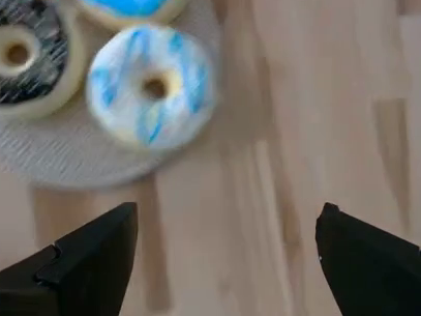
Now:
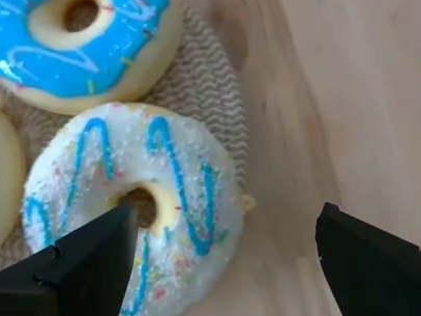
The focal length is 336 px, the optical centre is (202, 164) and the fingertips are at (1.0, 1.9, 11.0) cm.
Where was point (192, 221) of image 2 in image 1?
[189, 93]
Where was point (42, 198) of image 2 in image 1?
[104, 70]
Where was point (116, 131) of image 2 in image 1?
[151, 38]
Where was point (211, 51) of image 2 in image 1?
[206, 8]
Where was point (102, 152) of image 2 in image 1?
[142, 49]
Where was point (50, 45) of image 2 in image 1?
out of view
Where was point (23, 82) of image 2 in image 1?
[99, 1]
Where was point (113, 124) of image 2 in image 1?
[150, 34]
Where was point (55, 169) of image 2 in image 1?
[113, 55]
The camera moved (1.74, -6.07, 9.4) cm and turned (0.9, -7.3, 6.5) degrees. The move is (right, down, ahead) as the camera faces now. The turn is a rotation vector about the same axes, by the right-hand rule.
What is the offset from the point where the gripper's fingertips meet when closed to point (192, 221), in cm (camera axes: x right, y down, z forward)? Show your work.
Same point in image 1: (189, 93)
Lens distortion: small
Without the rotation = (189, 93) rotated by (-0.9, 7.3, -6.5) degrees = (224, 98)
Parallax in y = 98 − 221 = -123 px
Pixels from centre = 98 − 164 = -66 px
Depth = (focal length × move down − pixels from centre × move ahead) ÷ parallax = (336 × (-6.07) − (-66) × 9.4) ÷ (-123) = (-2039.52 − (-620.4)) ÷ (-123) = -1419.12 ÷ (-123) = 11.5 cm
Right of the camera = (x − centre x) × depth ÷ focal length = (192 − 202) × 11.5 ÷ 336 = -0.3 cm
Down from the camera = (y − centre y) × depth ÷ focal length = (221 − 164) × 11.5 ÷ 336 = 2.0 cm
From the fingertips = (right, down, depth) − fingertips = (-0.3, 2.0, 11.5) − (1.0, 1.9, 11.0) = (-1.3, 0.1, 0.5) cm
Between the fingers? yes
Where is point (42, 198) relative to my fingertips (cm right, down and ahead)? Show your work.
Same point in image 1: (104, 70)
Lens distortion: small
Without the rotation = (104, 70) rotated by (-0.9, 7.3, -6.5) degrees = (140, 87)
Parallax in y = 87 − 198 = -111 px
Pixels from centre = 87 − 164 = -77 px
Depth = (focal length × move down − pixels from centre × move ahead) ÷ parallax = (336 × (-6.07) − (-77) × 9.4) ÷ (-111) = (-2039.52 − (-723.8)) ÷ (-111) = -1315.72 ÷ (-111) = 11.9 cm
Right of the camera = (x − centre x) × depth ÷ focal length = (42 − 202) × 11.9 ÷ 336 = -5.7 cm
Down from the camera = (y − centre y) × depth ÷ focal length = (198 − 164) × 11.9 ÷ 336 = 1.2 cm
From the fingertips = (right, down, depth) − fingertips = (-5.7, 1.2, 11.9) − (1.0, 1.9, 11.0) = (-6.7, -0.7, 0.9) cm
Between the fingers? no
